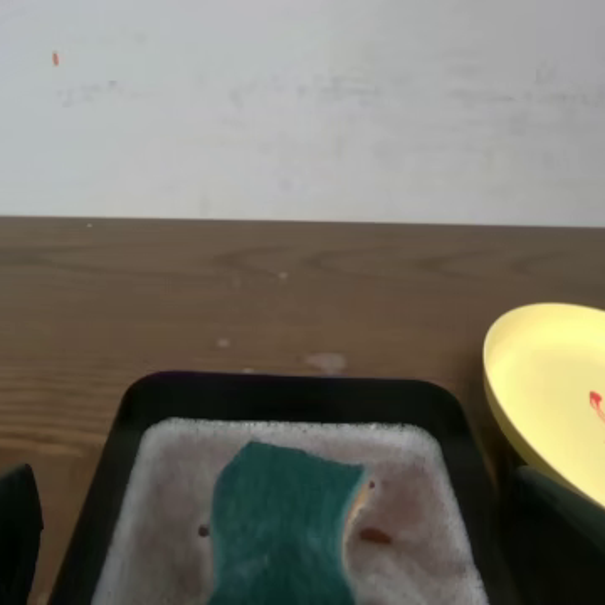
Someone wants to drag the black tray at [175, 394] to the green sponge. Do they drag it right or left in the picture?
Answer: Right
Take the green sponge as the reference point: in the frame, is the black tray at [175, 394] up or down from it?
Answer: Up
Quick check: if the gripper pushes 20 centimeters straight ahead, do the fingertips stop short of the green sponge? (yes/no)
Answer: No
